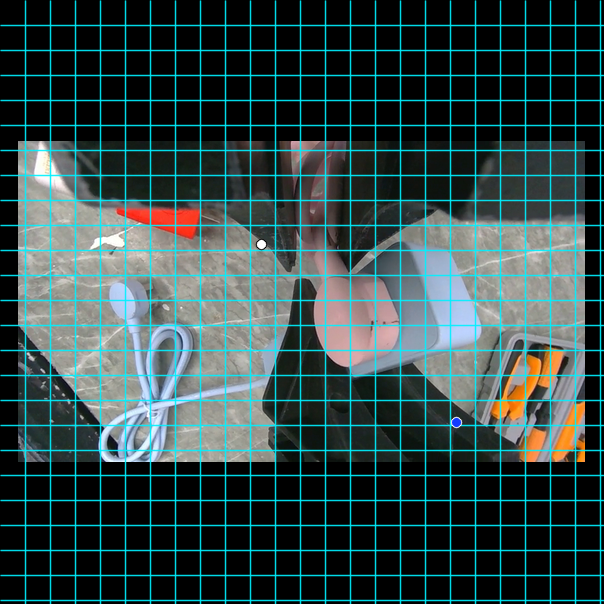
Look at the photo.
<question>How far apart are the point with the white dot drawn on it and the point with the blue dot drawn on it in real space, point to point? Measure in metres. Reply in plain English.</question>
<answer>Roughly 0.239 metres.</answer>
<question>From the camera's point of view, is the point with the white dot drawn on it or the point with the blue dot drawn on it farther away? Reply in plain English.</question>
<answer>Looks like the point with the white dot drawn on it.</answer>
